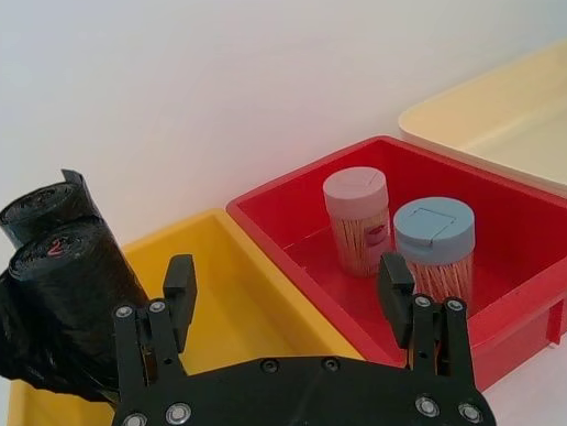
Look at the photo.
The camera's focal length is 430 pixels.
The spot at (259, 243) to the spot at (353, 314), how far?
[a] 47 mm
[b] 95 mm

[b] 95 mm

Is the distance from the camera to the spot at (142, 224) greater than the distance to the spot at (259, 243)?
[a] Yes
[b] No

[a] Yes

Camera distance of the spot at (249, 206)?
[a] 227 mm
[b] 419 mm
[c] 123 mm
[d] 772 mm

[b] 419 mm

